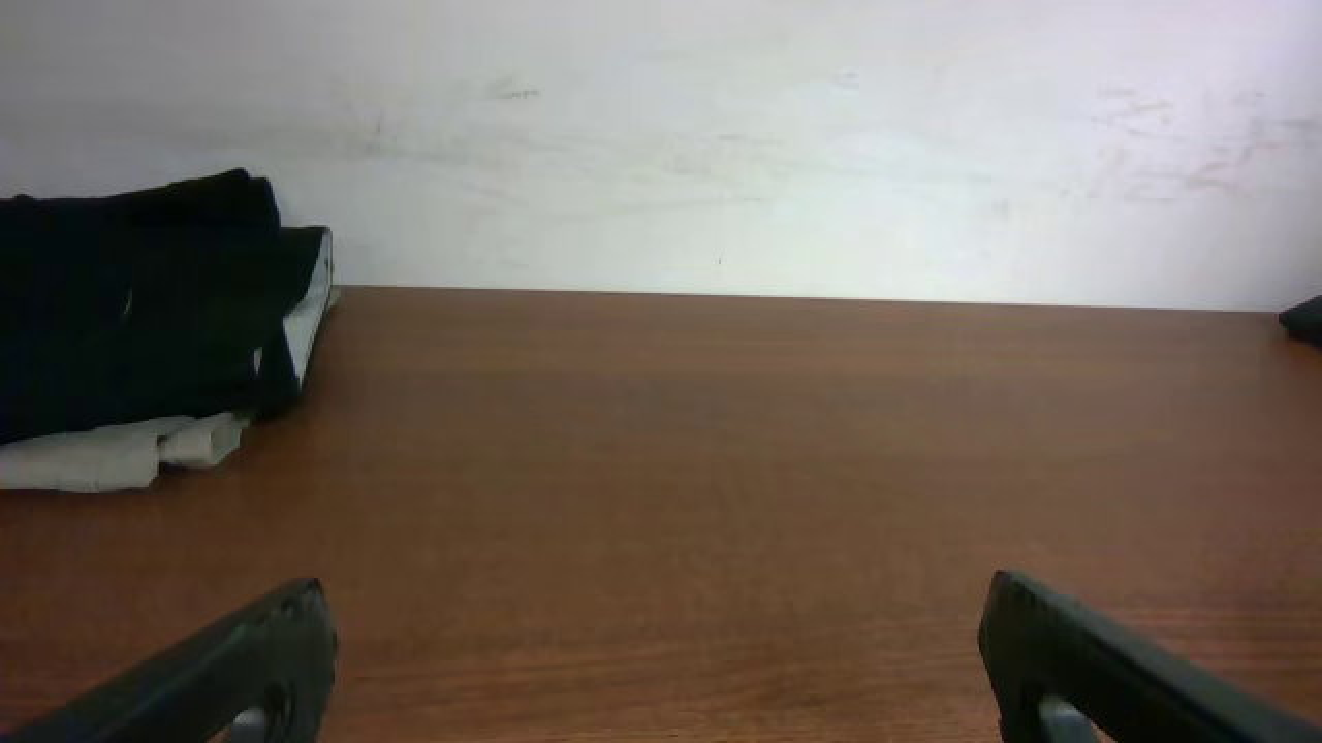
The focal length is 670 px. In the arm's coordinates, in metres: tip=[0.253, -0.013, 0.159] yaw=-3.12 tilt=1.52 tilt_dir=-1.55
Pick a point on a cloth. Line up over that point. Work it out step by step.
Cloth: pixel (104, 461)
Where the gripper would land: below the image
Offset right in the image ≈ -0.275 m
Offset up in the image ≈ 0.205 m
Image right, in the arm's axes = (cos(yaw), sin(yaw)) = (cos(-3.12), sin(-3.12)) = (-1.000, -0.022)
Image up, in the arm's axes = (-sin(yaw), cos(yaw)) = (0.022, -1.000)
Move = offset right · image right + offset up · image up = -0.275 · (-1.000, -0.022) + 0.205 · (0.022, -1.000) = (0.280, -0.199) m
Goal = tip + move = (0.253, -0.013) + (0.280, -0.199) = (0.533, -0.212) m
Length of the move = √(0.280² + (-0.199)²) = 0.344 m
Lined up before the move (within 0.02 m)? 0.344 ≥ 0.02, so no
